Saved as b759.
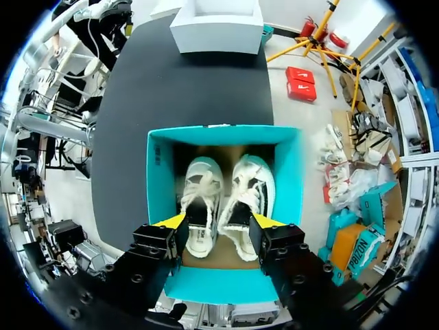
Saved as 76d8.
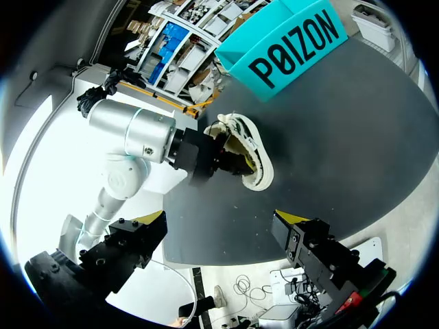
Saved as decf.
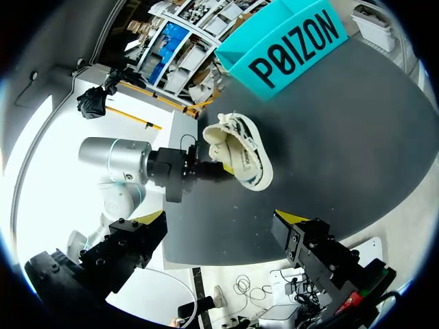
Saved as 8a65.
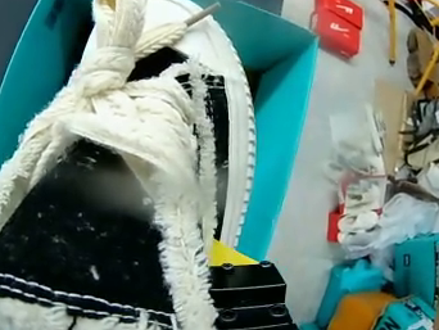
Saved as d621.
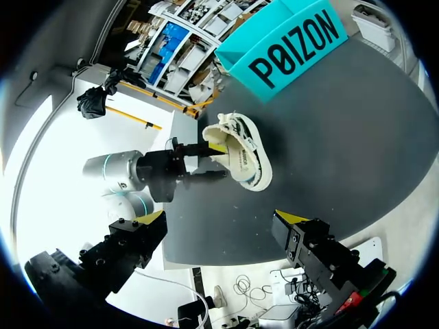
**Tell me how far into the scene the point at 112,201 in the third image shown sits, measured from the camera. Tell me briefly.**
Approximately 250 millimetres.

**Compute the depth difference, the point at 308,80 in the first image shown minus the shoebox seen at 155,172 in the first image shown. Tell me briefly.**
Just about 764 millimetres.

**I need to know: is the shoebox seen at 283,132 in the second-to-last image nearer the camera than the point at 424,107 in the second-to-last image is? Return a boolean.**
True

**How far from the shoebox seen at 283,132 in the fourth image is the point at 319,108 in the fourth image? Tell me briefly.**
~1109 millimetres

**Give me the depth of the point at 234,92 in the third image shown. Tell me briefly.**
Looks like 543 millimetres.

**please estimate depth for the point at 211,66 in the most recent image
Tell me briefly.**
Roughly 2006 millimetres.

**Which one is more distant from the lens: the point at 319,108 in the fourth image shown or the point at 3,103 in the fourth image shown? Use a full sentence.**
The point at 319,108 in the fourth image shown lies farther out.

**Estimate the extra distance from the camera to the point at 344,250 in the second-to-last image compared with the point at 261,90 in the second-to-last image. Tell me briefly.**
My estimate is 861 millimetres.

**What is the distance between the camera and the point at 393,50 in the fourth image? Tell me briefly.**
Maybe 1316 millimetres.

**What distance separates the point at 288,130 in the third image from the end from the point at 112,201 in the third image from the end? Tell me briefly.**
They're about 443 millimetres apart.

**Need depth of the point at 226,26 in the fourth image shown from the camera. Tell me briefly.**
Somewhere near 274 millimetres.

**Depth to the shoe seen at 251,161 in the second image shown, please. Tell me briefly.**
Estimated at 331 millimetres.

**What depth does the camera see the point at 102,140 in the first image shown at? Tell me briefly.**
Roughly 422 millimetres from the viewpoint.

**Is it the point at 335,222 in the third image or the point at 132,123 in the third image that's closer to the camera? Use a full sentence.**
It looks like the point at 335,222 in the third image is nearer.

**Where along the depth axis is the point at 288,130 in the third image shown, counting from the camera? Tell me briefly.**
It's about 313 millimetres away.

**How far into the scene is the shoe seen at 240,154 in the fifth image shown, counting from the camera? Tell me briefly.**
It's 331 millimetres away.

